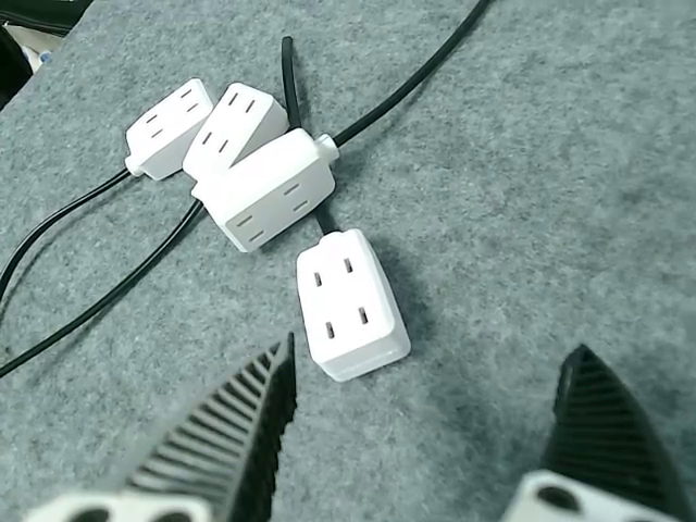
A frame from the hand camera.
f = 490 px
Compared to 0.05 meters, is the white socket wider?
nope
What is the true length of the white socket, not its size in pixels? Use a full sentence.
Based on the photo, the length of the white socket is estimated at 0.048 meters.
From the camera, how far is the white socket? Use a full sentence.
The z-distance from the camera to the white socket is 0.154 meters.
